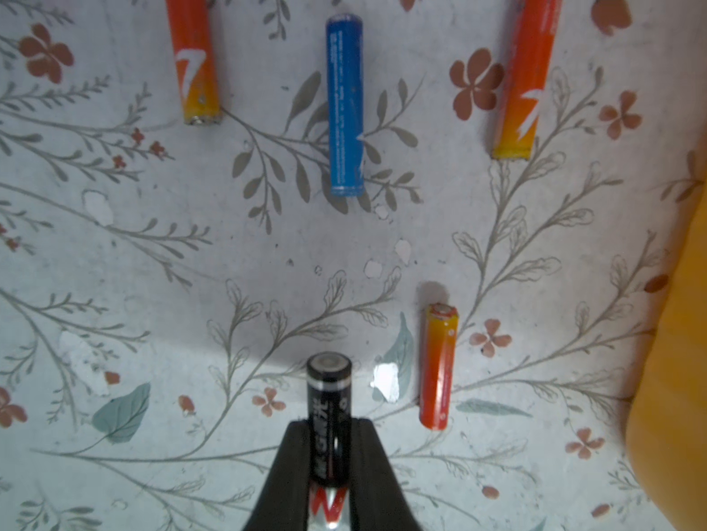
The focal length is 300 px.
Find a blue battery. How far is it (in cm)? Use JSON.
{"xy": [345, 25], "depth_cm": 8.2}
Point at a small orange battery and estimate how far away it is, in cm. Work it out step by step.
Pixel: (443, 317)
Endpoints: (430, 429), (443, 304)
Apparent size = √((443 - 430)² + (429 - 304)²) = 126 px
True size ≈ 4.5 cm
Distance = focal length · true size / apparent size = 300 · 4.5 / 126 = 10.7 cm
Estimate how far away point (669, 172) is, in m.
0.096
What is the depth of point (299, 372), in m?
0.117
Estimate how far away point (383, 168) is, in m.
0.098
